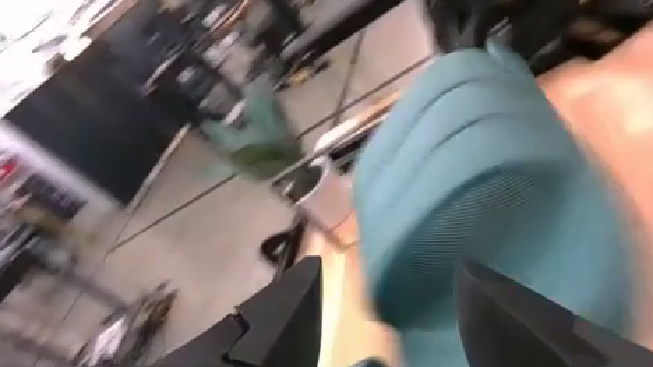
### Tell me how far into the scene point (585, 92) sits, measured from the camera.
542 mm

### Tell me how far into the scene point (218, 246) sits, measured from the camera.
3258 mm

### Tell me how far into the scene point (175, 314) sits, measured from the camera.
3030 mm

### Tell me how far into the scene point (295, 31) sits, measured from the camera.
1088 mm

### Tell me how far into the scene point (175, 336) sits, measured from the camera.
2825 mm

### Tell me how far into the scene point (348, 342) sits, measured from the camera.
537 mm

